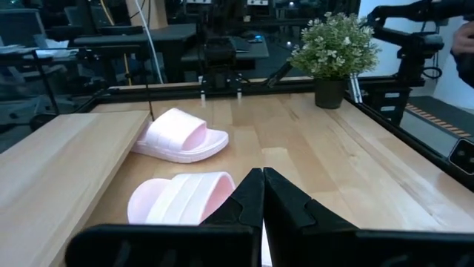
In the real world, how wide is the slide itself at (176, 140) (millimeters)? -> Best guess: 93 millimeters.
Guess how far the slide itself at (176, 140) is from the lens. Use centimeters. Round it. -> 42 centimeters or so.
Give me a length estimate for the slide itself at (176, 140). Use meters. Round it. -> My estimate is 0.14 meters.
